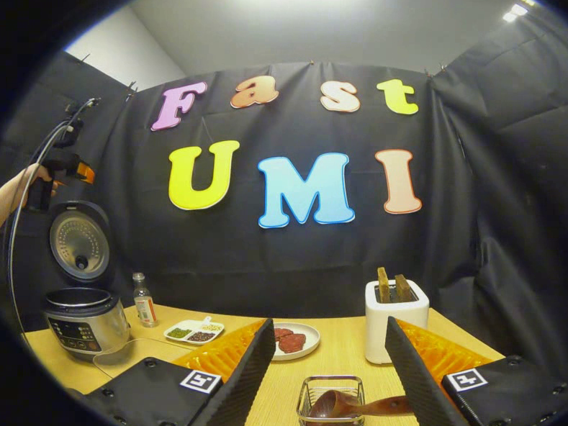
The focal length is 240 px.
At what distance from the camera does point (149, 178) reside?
0.864 meters

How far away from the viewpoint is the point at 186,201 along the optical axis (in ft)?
2.742

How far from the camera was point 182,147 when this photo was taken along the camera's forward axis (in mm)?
890

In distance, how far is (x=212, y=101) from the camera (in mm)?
939

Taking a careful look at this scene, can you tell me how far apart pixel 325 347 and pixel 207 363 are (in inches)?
19.70

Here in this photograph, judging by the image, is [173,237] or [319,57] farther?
[319,57]

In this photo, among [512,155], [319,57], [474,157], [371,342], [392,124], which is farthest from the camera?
[319,57]

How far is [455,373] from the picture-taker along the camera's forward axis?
47mm

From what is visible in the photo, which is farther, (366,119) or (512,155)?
(366,119)

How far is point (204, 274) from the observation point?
80.7cm

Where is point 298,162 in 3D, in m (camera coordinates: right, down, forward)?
(0.050, -0.220, 0.863)

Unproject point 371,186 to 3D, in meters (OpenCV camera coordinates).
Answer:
(0.330, -0.121, 0.825)

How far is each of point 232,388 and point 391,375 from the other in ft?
1.356

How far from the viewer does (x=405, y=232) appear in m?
0.779

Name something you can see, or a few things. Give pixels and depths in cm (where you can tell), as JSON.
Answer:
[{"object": "wooden spoon", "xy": [375, 408]}, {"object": "small divided dish", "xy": [195, 331], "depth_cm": 55.5}, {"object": "little bottle", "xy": [142, 309]}, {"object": "clear container", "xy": [121, 354]}, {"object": "wire chopstick holder", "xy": [332, 423]}, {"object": "rice cooker", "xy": [84, 316]}]

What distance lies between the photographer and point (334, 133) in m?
0.883

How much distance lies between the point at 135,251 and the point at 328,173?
88.0 centimetres

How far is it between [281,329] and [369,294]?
0.949 feet
